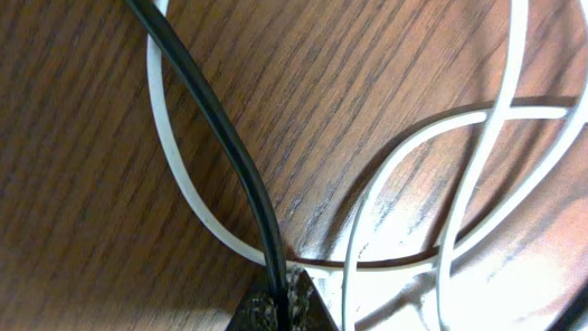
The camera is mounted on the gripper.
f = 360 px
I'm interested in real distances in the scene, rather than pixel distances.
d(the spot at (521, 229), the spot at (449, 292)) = 1.1 inches
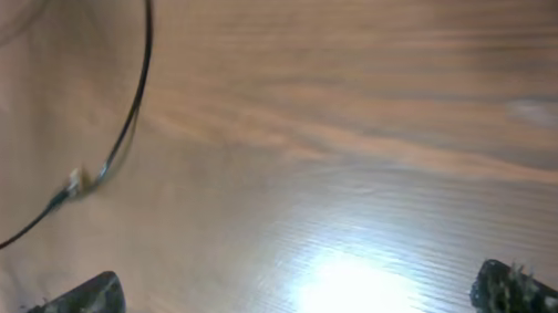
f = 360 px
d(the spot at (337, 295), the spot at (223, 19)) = 9.2 inches
